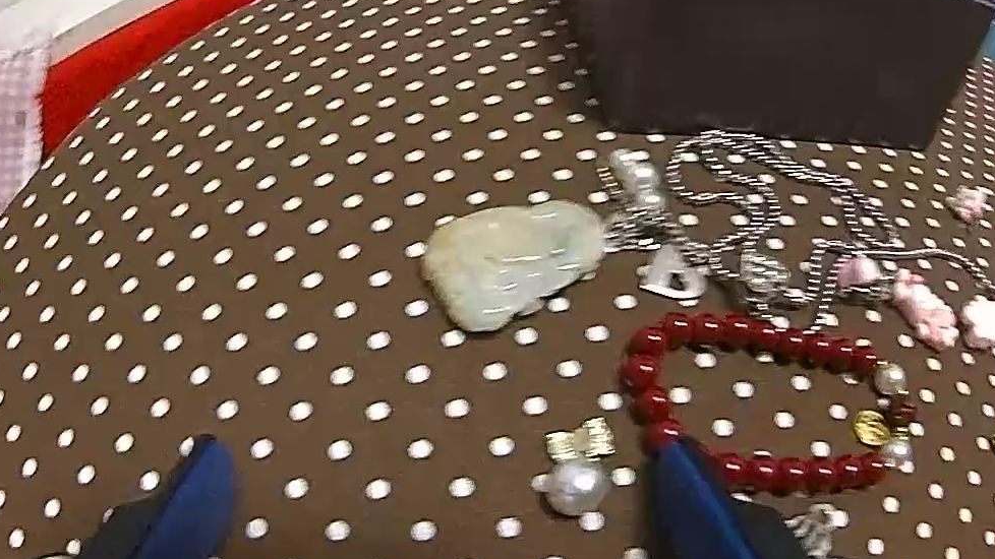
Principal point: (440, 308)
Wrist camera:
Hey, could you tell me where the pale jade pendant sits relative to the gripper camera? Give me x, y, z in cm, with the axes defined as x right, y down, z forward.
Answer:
(1.4, -0.5, 13.9)
